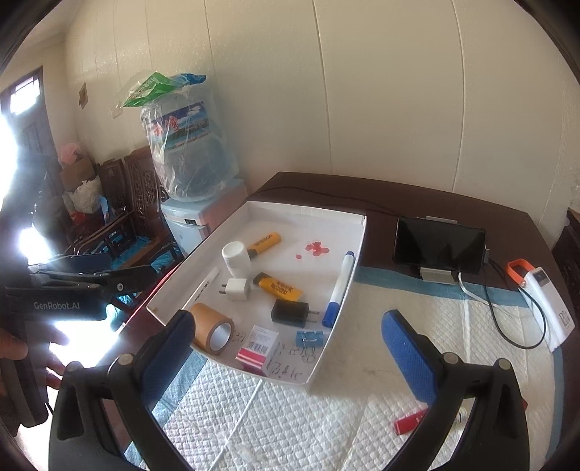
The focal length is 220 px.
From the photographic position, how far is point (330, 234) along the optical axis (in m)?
0.403

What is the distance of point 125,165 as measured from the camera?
1.055 metres

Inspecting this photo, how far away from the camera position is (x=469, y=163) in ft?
1.429

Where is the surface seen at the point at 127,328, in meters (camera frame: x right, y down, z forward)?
(-0.264, 0.138, 0.278)

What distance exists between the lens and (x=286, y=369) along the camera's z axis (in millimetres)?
224

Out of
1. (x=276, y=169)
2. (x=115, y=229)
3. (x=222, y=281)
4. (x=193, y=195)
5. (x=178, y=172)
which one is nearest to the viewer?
(x=222, y=281)

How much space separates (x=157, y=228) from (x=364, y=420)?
1.265 m

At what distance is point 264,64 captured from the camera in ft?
1.677

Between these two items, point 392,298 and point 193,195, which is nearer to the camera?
point 392,298

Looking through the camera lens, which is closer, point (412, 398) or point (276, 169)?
point (412, 398)

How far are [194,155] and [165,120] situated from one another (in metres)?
0.150

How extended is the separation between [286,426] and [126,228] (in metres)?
1.474

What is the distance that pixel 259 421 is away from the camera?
178mm

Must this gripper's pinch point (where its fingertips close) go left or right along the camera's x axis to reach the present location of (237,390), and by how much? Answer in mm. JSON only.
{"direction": "left", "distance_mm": 59}

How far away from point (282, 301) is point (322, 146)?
1.695 feet

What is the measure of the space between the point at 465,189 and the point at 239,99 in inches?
30.09

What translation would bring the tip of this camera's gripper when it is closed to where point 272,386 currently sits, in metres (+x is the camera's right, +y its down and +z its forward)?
(-0.019, 0.120, 0.081)

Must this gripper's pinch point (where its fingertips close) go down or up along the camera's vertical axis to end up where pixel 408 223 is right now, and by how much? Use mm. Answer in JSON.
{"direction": "up", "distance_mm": 67}

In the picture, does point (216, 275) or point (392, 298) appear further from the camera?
point (216, 275)

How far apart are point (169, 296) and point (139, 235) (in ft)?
3.910

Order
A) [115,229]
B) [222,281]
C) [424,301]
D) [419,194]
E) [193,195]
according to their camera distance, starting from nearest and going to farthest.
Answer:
[424,301] → [222,281] → [419,194] → [193,195] → [115,229]

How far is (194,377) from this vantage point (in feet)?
0.727

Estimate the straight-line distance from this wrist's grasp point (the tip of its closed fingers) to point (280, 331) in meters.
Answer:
0.153

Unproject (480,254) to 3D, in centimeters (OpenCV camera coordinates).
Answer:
(29.8, 1.5, 25.2)

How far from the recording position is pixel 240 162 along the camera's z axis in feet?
2.574

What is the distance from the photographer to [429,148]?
477mm

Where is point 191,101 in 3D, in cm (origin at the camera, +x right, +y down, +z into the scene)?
(-27.9, -41.3, 50.5)
